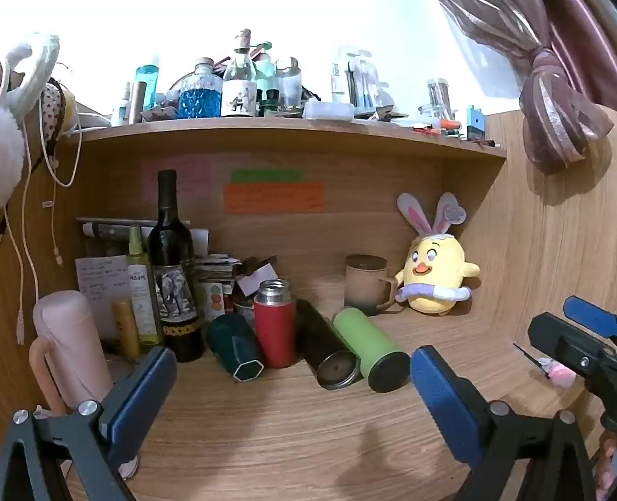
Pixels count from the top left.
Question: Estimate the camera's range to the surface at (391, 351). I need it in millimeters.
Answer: I'd estimate 333 millimeters.

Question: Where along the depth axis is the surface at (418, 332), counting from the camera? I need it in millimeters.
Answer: Close to 509 millimeters.

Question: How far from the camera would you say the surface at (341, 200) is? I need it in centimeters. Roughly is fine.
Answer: The surface at (341, 200) sits about 61 centimeters away.

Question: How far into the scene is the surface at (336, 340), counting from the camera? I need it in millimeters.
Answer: It's about 379 millimeters away.

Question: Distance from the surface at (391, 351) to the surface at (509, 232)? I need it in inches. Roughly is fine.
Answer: Somewhere around 14 inches.

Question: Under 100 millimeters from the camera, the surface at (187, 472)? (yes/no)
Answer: no

